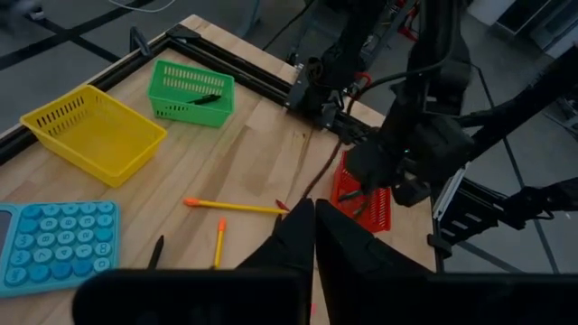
Which side border of the image, right or left, has less space between it and the blue calculator?
Answer:
left
Suppose the blue calculator was the goal and the gripper had been traveling to the left as the camera sees it. Has it overshot or stopped short?
Answer:
stopped short
